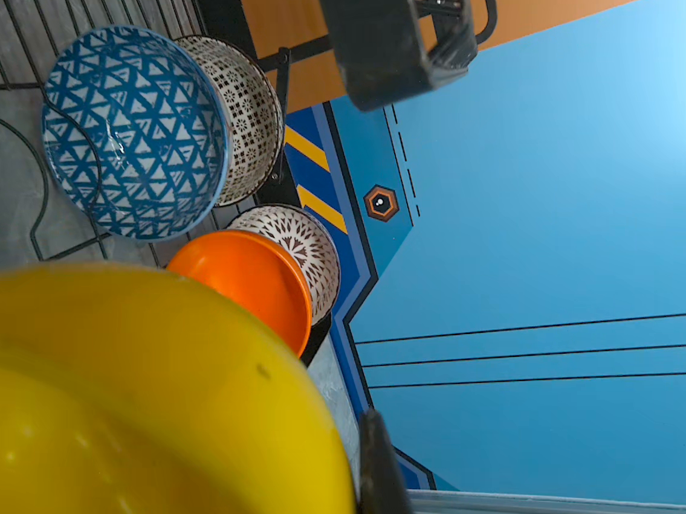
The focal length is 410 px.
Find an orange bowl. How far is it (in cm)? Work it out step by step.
Location: (237, 263)
Edge pixels: (196, 239), (310, 315)
Size in pixels = sqrt((310 - 196)^2 + (315 - 239)^2) = 137 px
True size ≈ 9.8 cm
Distance from the camera = focal length * true size / size in pixels = 410 * 9.8 / 137 = 29.3 cm
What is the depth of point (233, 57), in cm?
28.3
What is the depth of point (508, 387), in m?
0.551
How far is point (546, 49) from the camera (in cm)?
42.6
